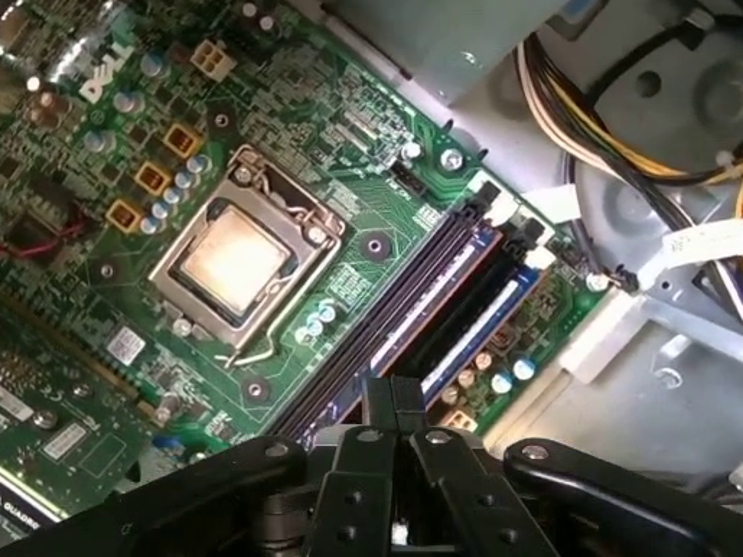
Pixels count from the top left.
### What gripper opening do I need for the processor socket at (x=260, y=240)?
The physical width of the processor socket at (x=260, y=240) comes out to 49 millimeters.

